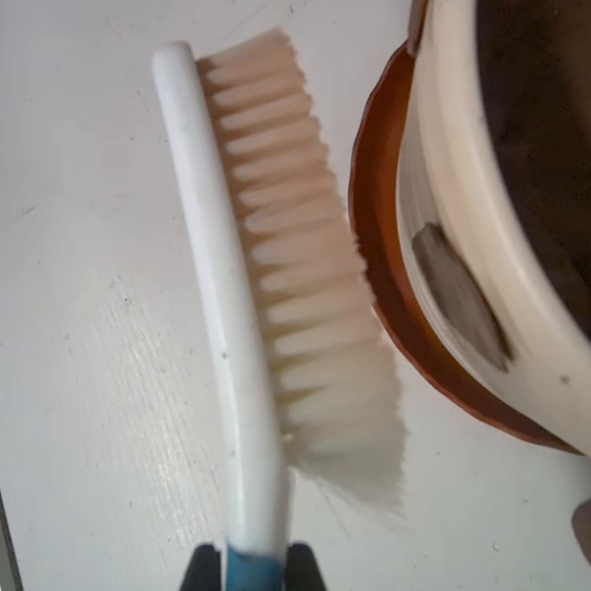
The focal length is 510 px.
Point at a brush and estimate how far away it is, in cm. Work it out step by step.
Position in the image: (301, 353)
Edge pixels: (217, 391), (394, 373)
Size in pixels = √((394 - 217)² + (391 - 373)²) = 178 px
True size ≈ 2.9 cm
Distance = focal length · true size / size in pixels = 510 · 2.9 / 178 = 8.3 cm
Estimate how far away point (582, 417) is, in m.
0.097
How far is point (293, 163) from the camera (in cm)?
9.7
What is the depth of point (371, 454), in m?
0.082
